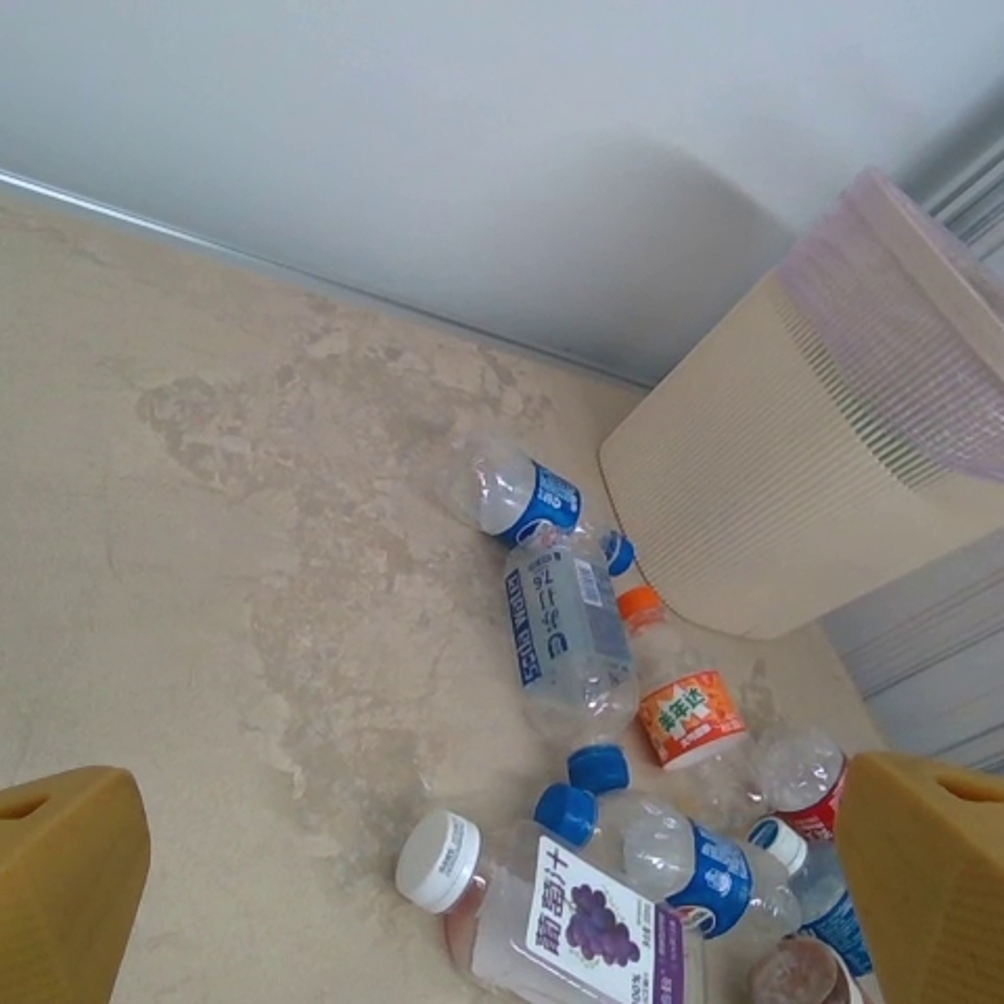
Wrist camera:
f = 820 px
To pick up the orange-labelled bottle @ (685, 716), how wide is it across, in mm? No need to be exact. Tell me briefly. Answer: Close to 58 mm.
closest to cam between the orange-labelled bottle @ (685, 716) and the grape-labelled bottle @ (580, 938)? Tell me briefly. Answer: The grape-labelled bottle is nearer the lens.
Compute the real length of the orange-labelled bottle @ (685, 716). (in mm) No need to be exact. Tell me briefly. Answer: It's 162 mm long.
